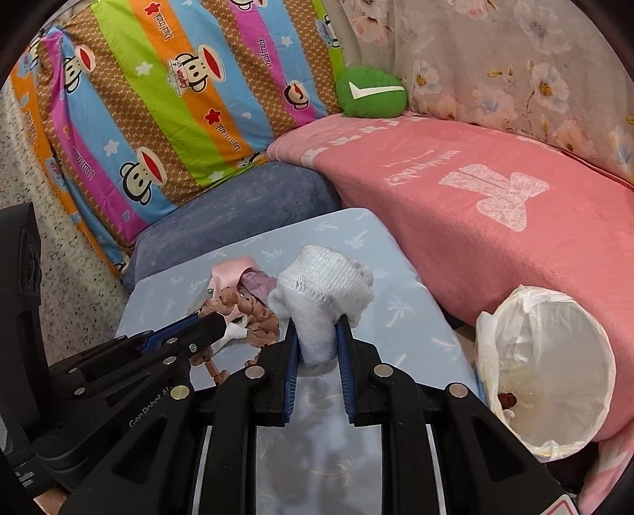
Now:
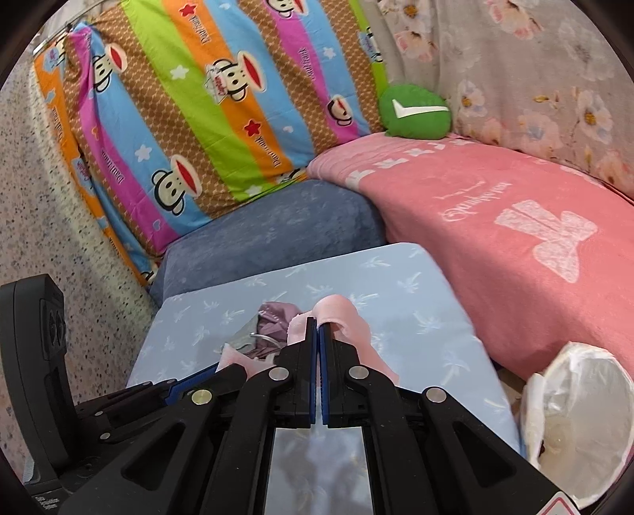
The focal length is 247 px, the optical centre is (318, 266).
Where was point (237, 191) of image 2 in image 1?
[200, 177]
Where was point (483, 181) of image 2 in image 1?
[432, 150]
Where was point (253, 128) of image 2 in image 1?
[214, 117]
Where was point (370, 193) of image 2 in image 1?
[323, 168]
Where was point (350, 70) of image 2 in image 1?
[307, 56]
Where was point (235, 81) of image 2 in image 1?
[195, 74]
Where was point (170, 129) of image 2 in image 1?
[135, 123]
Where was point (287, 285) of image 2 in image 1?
[245, 253]
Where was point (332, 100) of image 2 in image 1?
[288, 85]
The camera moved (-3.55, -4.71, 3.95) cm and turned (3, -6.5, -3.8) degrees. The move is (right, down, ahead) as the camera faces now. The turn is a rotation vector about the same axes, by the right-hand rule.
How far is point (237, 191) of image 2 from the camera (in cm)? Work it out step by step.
Same point in image 1: (200, 177)
Lens distortion: too large to triangulate
Estimated depth ≈ 91.2 cm
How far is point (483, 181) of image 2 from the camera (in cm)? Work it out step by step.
Same point in image 1: (432, 150)
Lens distortion: too large to triangulate
Estimated depth ≈ 53.5 cm
